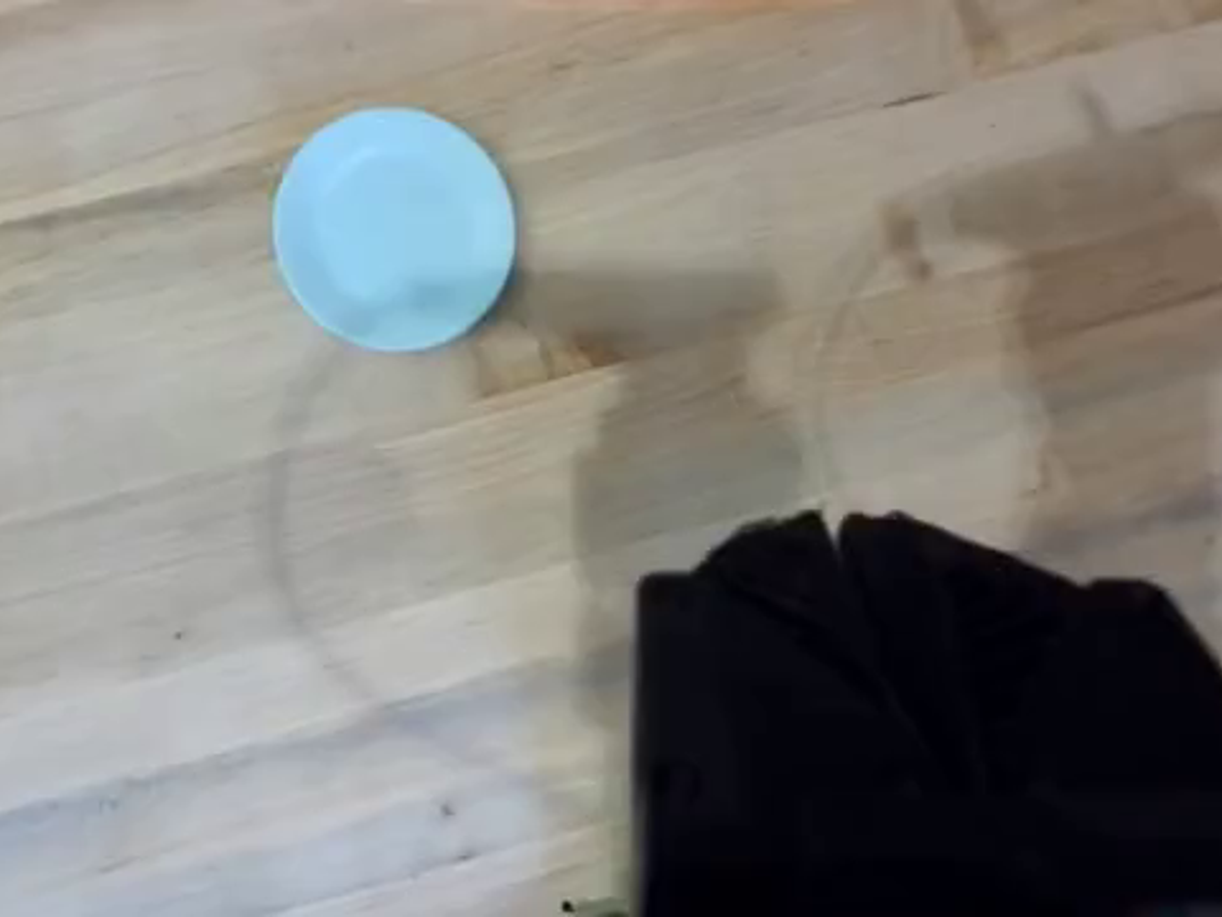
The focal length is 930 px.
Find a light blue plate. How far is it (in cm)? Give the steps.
Pixel: (393, 225)
Edges: (271, 229), (515, 229)
Span in pixels = 515 - 271 = 244 px
Physical span ~ 11.6 cm
Depth = focal length * physical span / span in pixels = 930 * 11.6 / 244 = 44.2 cm
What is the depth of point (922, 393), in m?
0.479
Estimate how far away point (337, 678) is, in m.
0.471
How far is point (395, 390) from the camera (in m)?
0.461
